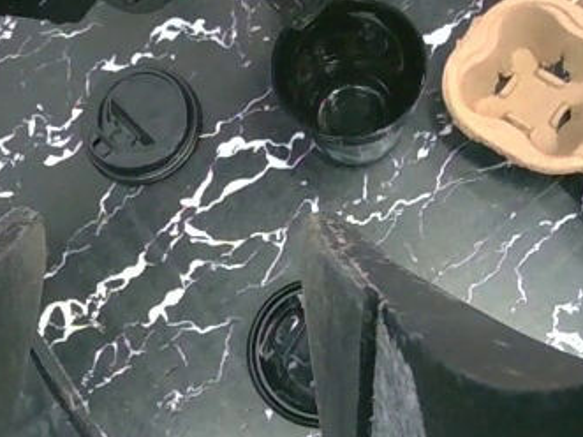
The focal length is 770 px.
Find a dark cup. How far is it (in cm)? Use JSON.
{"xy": [353, 60], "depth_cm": 49.6}
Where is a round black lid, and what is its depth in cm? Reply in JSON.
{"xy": [280, 372], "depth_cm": 48.6}
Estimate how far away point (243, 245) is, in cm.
51.9
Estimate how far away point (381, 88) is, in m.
0.51
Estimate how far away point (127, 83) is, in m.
0.56
